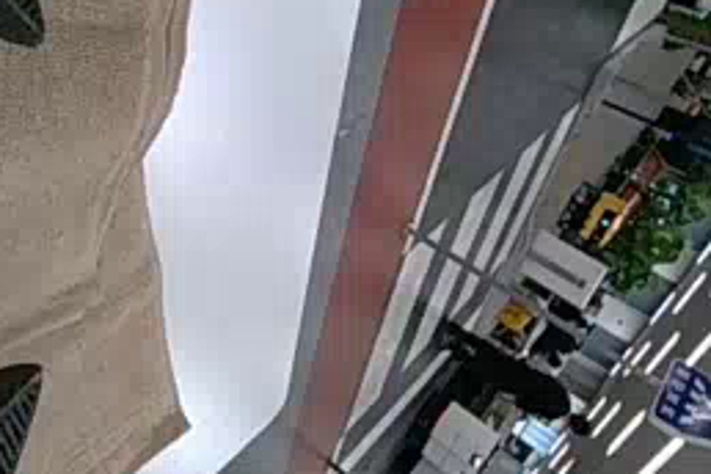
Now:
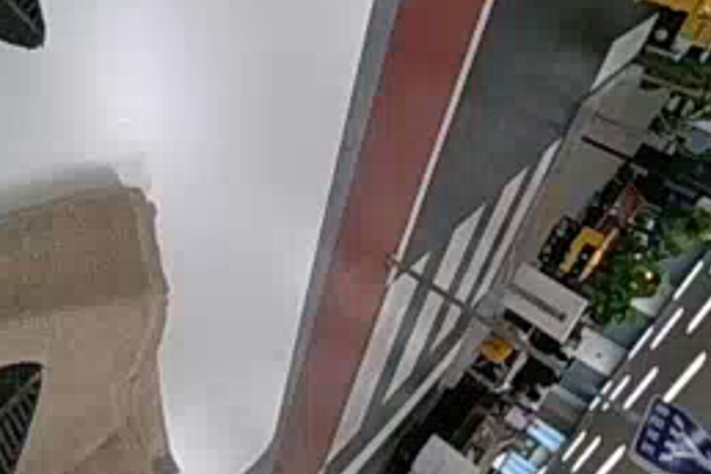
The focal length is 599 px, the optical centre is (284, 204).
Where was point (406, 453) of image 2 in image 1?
[426, 420]
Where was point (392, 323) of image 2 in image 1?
[410, 292]
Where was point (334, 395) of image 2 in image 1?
[353, 364]
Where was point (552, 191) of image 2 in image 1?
[571, 157]
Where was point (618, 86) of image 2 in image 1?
[640, 47]
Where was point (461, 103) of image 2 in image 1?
[476, 67]
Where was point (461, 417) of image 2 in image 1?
[480, 385]
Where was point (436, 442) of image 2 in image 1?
[456, 409]
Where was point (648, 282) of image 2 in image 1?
[671, 247]
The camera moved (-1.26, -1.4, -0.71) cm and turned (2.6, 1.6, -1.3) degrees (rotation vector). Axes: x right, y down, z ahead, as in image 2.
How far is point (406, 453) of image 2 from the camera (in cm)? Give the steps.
Match in image 1: (426, 420)
Lens distortion: small
Corrected for the turn = (426, 420) rotated by (-2.6, -1.6, 1.3) degrees = (406, 453)
Shift in x = 406 − 406 = 0 px, too small to triangulate
Depth ≈ 788.8 cm
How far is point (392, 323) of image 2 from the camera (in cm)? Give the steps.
Match in image 1: (410, 292)
Lens distortion: small
Corrected for the turn = (410, 292) rotated by (-2.6, -1.6, 1.3) degrees = (391, 322)
Shift in x = 391 − 392 = -1 px, too small to triangulate
Depth ≈ 446.4 cm
